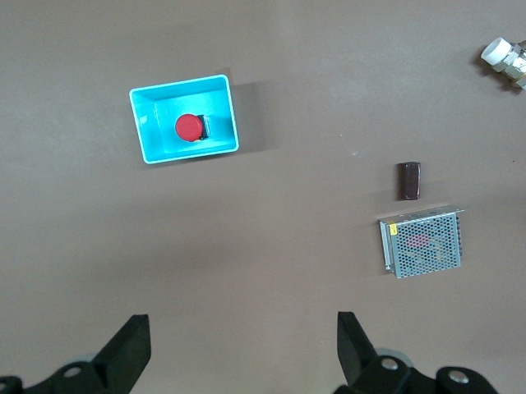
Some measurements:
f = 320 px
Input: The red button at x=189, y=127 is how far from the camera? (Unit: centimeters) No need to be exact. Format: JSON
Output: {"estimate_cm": 45}
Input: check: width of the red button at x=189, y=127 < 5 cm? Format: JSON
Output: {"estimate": true}
